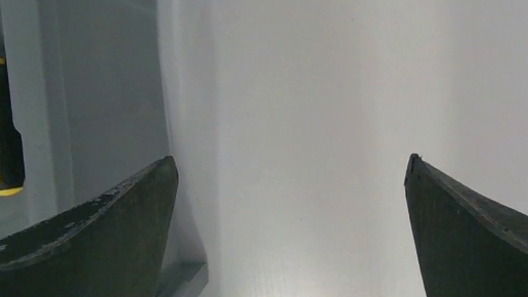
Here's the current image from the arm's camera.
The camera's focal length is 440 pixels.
the screwdriver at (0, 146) offset from gripper (L/R)	Left by 213mm
